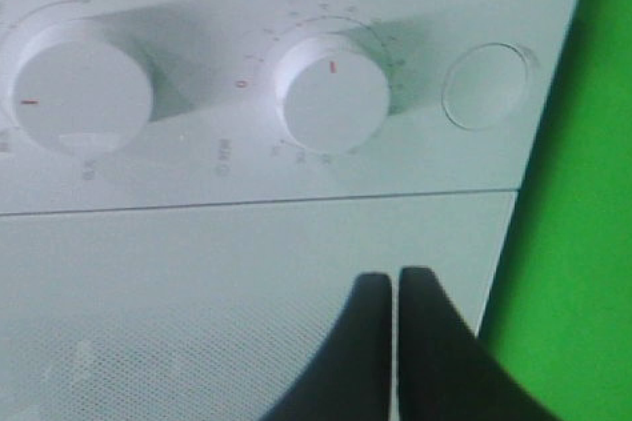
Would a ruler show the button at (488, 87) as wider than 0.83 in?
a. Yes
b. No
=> a
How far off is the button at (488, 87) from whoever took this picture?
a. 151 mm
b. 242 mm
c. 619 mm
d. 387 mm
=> b
